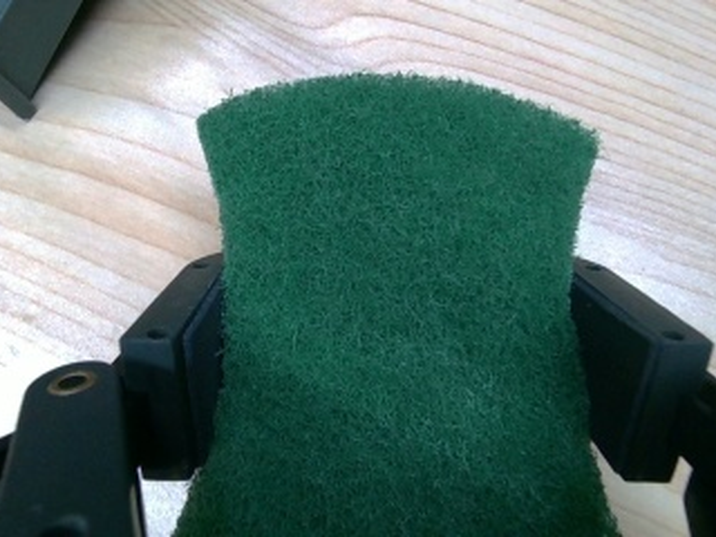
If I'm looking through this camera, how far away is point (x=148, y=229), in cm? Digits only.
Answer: 11.3
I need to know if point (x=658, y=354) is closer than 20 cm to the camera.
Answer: yes
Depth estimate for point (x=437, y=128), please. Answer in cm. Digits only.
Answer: 7.9
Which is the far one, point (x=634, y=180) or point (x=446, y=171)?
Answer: point (x=634, y=180)
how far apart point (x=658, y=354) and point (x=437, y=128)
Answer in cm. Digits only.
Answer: 4.6
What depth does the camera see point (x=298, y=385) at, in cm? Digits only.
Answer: 7.3
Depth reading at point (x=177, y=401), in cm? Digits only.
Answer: 6.7
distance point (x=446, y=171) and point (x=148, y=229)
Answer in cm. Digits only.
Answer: 7.2
